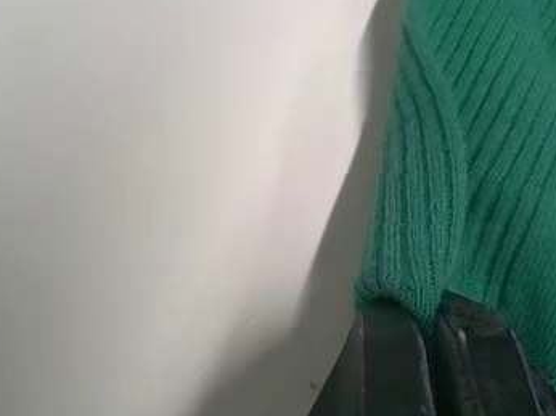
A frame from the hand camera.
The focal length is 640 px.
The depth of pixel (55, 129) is 10.3 cm.
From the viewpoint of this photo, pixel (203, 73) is 11.3 cm away.
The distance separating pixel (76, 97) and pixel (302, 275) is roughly 4.6 cm.
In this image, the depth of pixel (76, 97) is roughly 10.6 cm.
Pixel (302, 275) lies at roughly 10.4 cm from the camera.
